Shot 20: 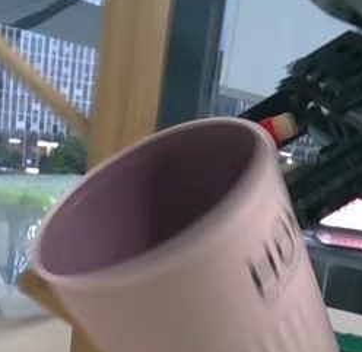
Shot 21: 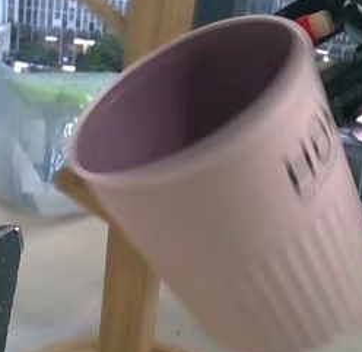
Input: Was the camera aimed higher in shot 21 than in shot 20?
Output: no
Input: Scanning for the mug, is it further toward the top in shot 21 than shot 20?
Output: yes
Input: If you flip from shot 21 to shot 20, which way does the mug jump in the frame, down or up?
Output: down
